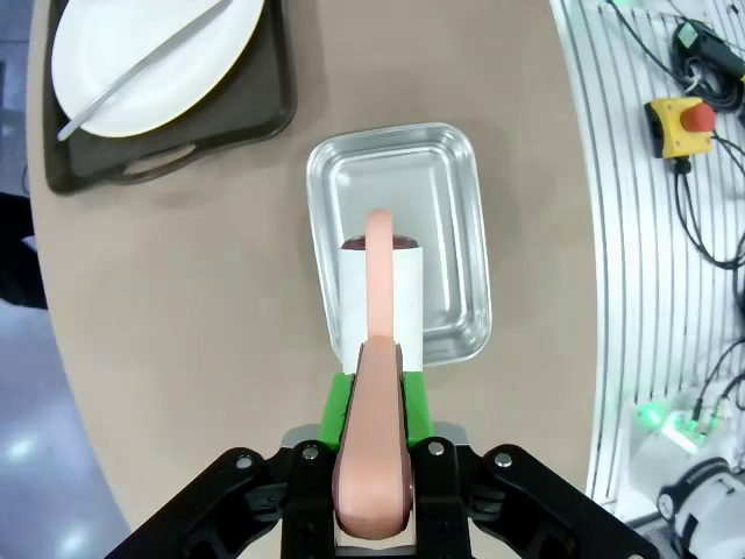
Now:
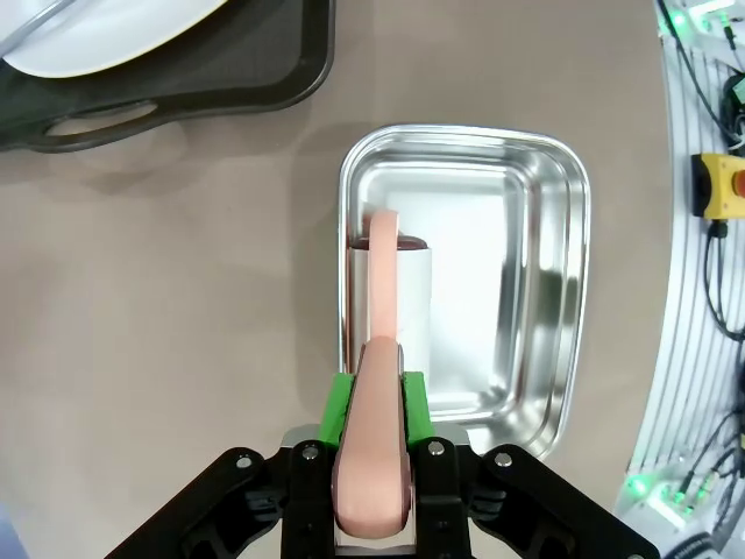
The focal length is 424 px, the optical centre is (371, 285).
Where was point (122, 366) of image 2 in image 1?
[191, 322]
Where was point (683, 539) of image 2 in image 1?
[695, 463]
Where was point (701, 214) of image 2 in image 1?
[661, 155]
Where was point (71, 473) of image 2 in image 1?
[155, 414]
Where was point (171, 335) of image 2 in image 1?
[223, 295]
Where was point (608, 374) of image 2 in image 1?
[550, 292]
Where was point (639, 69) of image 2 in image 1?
[536, 48]
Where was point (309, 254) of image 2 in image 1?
[305, 227]
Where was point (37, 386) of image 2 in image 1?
[129, 349]
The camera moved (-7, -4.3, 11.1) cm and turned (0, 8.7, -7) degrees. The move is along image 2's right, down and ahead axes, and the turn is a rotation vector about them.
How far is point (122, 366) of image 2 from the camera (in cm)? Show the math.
Same point in image 1: (191, 322)
Lens distortion: too large to triangulate
Estimated depth ≈ 24.4 cm
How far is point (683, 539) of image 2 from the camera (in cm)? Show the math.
Same point in image 1: (695, 463)
Lens distortion: too large to triangulate
Estimated depth ≈ 38.2 cm
